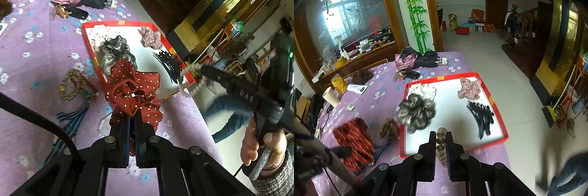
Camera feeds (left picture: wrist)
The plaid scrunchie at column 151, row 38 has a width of 6.2 cm.
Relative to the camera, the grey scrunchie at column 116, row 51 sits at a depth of 26.9 cm.
